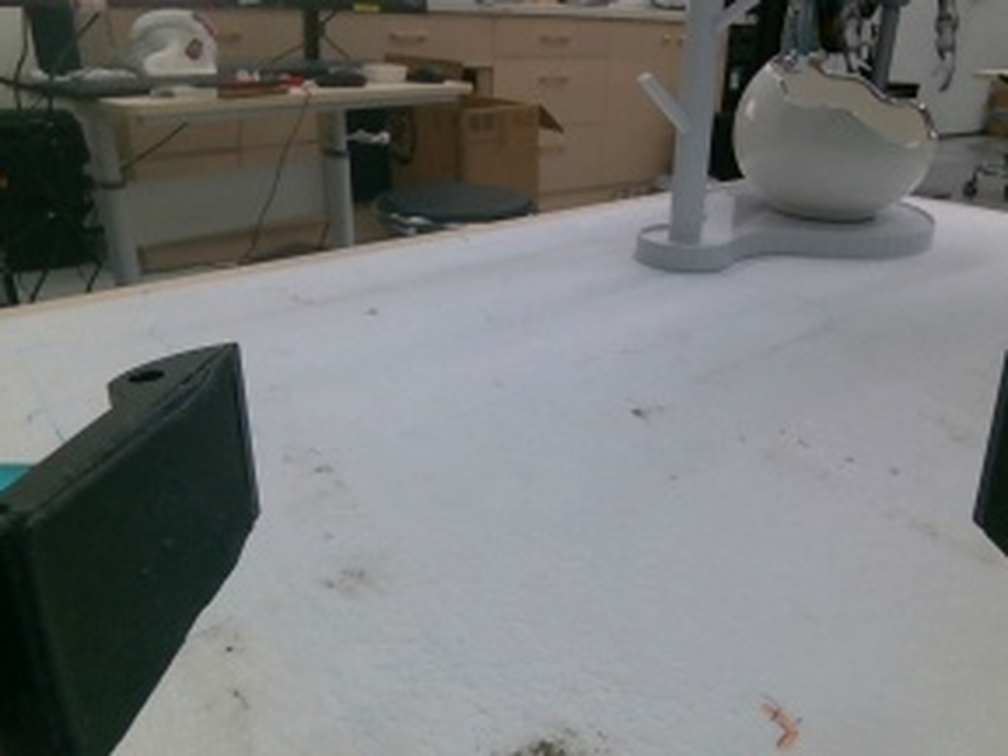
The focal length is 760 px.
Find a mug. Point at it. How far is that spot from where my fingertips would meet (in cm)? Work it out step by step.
Where the fingertips would meet: at (604, 386), depth ≈ 11.4 cm
Mug: at (827, 134), depth ≈ 48.3 cm
Ahead = object depth - fingertip depth = 48.3 - 11.4 = 36.9 cm
Right of the fingertips ≈ 17.4 cm
Down from the fingertips ≈ -13.6 cm
Distance = √(ahead² + right² + down²) = √(36.9² + 17.4² + (-13.6)²) = 43.0 cm
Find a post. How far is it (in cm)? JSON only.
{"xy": [701, 75], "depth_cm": 42.9}
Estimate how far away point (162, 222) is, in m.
1.858
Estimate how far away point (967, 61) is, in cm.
427.8
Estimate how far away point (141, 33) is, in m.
1.622
